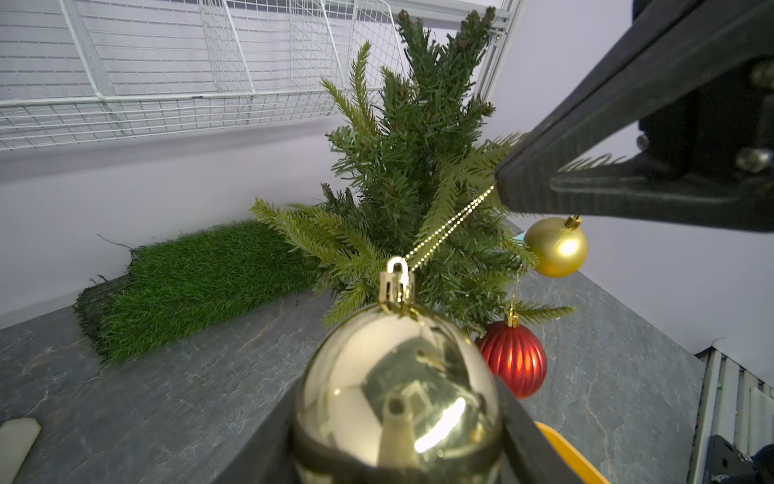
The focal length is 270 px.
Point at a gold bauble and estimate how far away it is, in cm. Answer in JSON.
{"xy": [554, 237], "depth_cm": 26.1}
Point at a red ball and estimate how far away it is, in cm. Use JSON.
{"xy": [512, 348], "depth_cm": 20.4}
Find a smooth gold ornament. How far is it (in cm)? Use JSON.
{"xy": [396, 419], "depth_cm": 5.7}
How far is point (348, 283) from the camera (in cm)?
24.9
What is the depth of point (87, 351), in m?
0.361
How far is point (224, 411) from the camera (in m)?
0.344
